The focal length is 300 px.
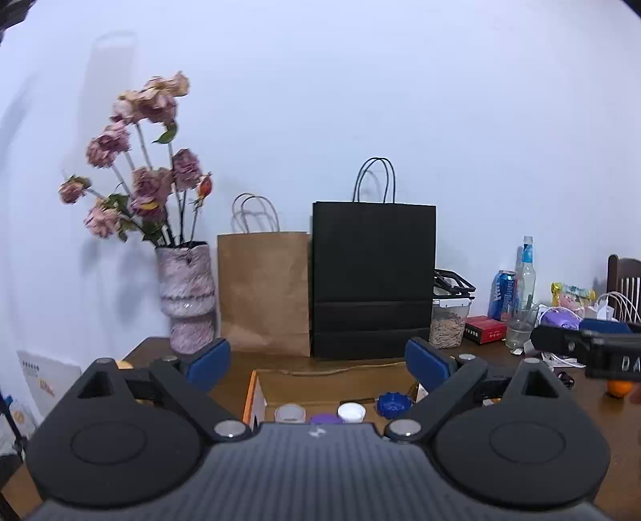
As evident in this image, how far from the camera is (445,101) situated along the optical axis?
0.634 meters

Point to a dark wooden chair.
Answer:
(625, 280)

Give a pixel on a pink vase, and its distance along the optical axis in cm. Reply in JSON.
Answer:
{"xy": [186, 296], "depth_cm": 57.4}

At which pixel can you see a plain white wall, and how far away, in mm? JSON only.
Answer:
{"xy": [360, 100], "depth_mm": 629}

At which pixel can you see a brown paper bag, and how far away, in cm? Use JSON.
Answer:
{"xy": [263, 292], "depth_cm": 63.5}

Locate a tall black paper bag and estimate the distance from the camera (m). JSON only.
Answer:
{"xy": [372, 280], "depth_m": 0.597}

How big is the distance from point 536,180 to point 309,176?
2.168 ft

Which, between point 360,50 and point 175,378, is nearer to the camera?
point 175,378

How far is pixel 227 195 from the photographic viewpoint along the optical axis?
657mm

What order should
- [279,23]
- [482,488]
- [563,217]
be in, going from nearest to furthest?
[482,488] < [279,23] < [563,217]

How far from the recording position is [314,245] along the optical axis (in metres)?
0.588

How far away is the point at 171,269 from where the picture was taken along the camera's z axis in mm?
558

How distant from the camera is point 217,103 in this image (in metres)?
0.614

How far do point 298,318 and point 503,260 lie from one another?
22.78 inches

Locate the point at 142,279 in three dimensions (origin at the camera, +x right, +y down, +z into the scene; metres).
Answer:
(-0.465, 0.030, 0.685)

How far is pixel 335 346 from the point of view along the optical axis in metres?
0.614

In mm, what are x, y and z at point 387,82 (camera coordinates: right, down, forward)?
(168, -456, 622)

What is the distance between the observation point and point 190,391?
74 mm

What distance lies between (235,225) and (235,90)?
0.334 metres

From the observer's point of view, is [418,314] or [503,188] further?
[503,188]

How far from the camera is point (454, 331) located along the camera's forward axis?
639 mm

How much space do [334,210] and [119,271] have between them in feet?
1.936
